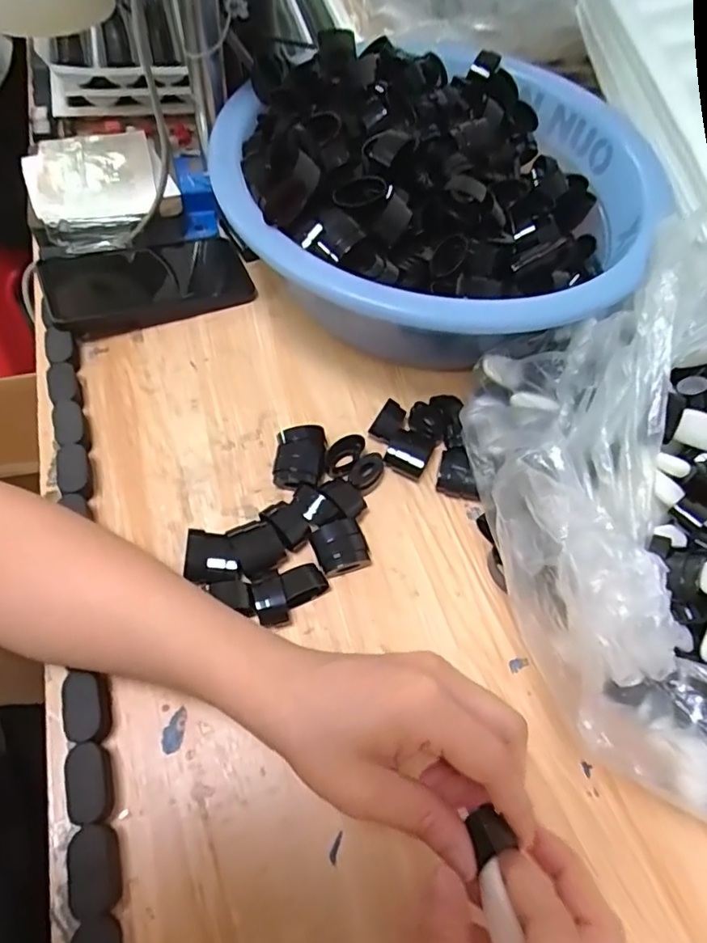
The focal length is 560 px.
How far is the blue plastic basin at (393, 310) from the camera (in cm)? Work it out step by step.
Edges: (237, 236), (671, 191)
Actual size ≈ 35.9 cm
Size in the image = √((671 − 237)² + (236 − 191)²) = 436 px
Distance = focal length × actual size / size in the image = 560 × 35.9 / 436 = 46.1 cm
